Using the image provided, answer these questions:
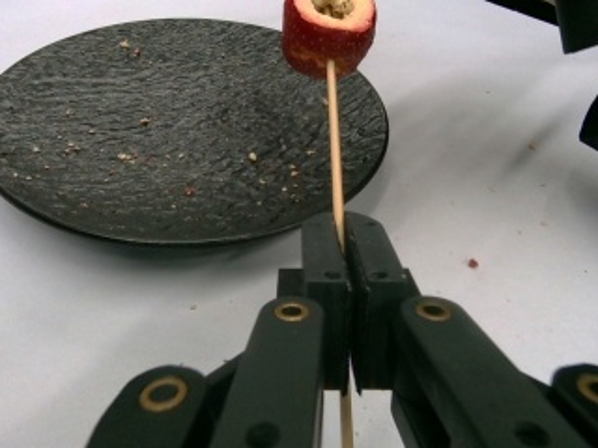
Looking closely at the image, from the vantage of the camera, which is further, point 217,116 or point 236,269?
point 217,116

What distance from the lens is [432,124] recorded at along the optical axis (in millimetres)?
271

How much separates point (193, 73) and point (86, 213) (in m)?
0.134

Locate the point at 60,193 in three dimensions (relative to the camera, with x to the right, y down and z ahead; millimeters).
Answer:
(-100, -13, 168)

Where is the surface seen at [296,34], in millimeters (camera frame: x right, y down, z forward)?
(-1, -75, 160)

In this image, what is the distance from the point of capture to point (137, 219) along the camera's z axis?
164 mm

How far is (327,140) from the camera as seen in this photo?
0.222 metres

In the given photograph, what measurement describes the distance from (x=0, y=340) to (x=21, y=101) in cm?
12.6

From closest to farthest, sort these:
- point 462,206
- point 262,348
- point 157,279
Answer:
1. point 262,348
2. point 157,279
3. point 462,206

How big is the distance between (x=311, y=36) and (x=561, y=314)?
0.158m

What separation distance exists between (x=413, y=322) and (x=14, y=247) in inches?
6.84

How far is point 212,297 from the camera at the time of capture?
16.5 cm

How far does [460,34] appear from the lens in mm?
381

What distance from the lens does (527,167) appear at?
9.79 inches

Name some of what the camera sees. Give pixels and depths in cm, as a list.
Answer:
- plate (88, 140): 20.2 cm

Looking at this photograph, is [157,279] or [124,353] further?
[157,279]

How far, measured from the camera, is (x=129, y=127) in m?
0.215

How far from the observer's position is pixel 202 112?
0.233m
